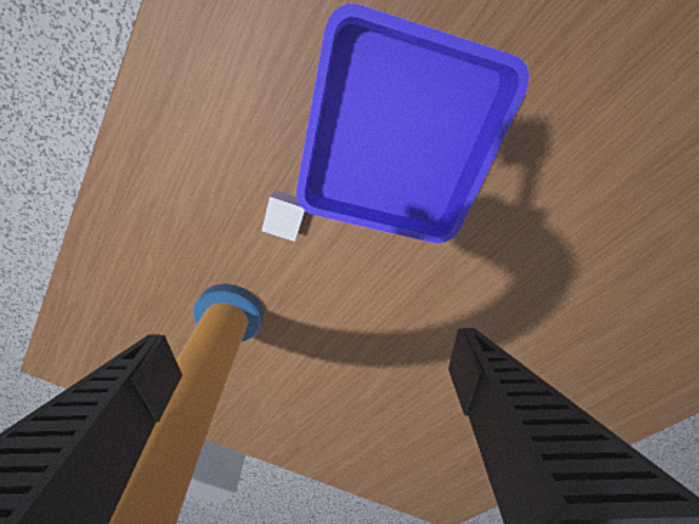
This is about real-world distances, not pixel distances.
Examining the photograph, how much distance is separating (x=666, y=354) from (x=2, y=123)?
1.59 m

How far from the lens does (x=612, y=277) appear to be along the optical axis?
41.2cm

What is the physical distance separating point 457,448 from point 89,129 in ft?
4.02

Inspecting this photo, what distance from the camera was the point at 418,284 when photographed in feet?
1.36

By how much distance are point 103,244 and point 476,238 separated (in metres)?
0.45

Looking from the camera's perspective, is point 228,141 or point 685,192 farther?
point 685,192

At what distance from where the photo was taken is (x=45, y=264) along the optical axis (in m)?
1.10

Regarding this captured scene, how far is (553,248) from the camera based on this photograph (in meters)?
0.39

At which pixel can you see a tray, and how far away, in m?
(404, 123), 0.313 m

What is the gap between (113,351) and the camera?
47.4 cm

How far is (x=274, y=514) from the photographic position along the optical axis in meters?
2.10

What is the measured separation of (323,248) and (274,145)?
12.9cm

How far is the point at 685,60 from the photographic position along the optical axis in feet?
0.95

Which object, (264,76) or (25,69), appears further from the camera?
(25,69)

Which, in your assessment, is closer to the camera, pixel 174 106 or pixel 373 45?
pixel 373 45

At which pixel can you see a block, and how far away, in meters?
[282,215], 0.337 meters

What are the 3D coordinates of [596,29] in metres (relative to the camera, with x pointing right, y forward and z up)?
(0.217, 0.278, 0.205)

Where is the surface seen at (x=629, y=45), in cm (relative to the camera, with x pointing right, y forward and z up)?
(25.1, 28.4, 19.5)

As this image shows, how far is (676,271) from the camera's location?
0.41 metres
